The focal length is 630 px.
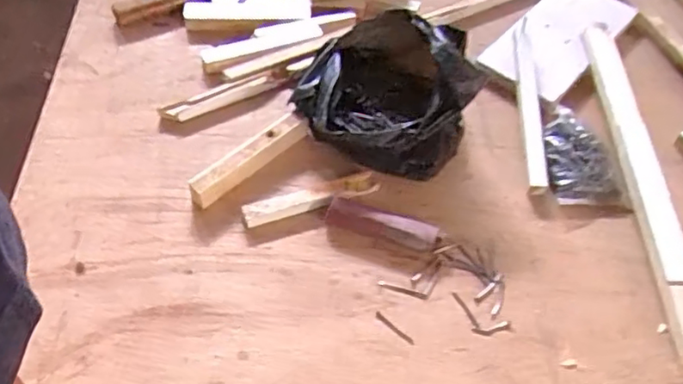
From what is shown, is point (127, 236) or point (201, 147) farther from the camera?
point (201, 147)

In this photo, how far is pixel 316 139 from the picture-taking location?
0.62 m

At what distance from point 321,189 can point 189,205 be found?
125 millimetres

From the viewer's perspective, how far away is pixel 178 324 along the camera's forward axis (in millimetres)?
527

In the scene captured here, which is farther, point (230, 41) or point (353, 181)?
point (230, 41)

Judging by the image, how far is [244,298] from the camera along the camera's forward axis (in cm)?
54.5

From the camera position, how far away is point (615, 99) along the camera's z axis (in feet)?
2.18

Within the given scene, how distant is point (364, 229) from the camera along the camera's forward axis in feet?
1.88

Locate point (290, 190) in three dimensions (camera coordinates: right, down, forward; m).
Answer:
(-0.049, -0.001, 0.603)

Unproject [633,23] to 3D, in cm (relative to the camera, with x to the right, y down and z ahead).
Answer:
(33.7, -19.4, 72.2)

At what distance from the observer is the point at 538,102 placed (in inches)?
25.11

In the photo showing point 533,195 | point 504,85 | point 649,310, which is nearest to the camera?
point 649,310

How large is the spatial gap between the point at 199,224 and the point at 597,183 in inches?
15.04

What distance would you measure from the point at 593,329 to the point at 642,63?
33.3 cm

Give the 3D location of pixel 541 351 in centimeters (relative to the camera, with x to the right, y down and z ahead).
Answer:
(16.8, 13.4, 52.5)

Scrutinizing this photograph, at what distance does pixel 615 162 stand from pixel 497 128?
11.8 cm

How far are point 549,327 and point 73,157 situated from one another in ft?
1.54

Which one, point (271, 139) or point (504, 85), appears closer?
point (271, 139)

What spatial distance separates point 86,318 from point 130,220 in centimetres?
9.6

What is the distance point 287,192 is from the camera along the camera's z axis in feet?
1.97

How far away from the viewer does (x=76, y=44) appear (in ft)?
2.31

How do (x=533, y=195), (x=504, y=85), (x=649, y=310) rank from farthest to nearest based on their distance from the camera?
(x=504, y=85) > (x=533, y=195) > (x=649, y=310)

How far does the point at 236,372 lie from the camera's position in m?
0.51
